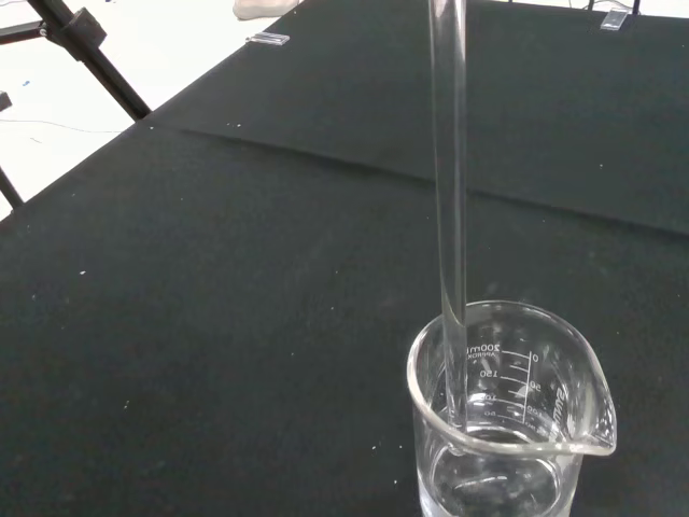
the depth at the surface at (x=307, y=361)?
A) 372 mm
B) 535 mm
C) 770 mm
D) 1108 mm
A
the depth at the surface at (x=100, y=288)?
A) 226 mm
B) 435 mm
B
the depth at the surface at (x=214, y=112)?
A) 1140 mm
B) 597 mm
B
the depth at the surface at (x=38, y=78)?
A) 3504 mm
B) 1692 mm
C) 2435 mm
C
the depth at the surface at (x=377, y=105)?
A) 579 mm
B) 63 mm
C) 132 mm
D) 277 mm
A
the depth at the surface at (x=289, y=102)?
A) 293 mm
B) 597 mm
B
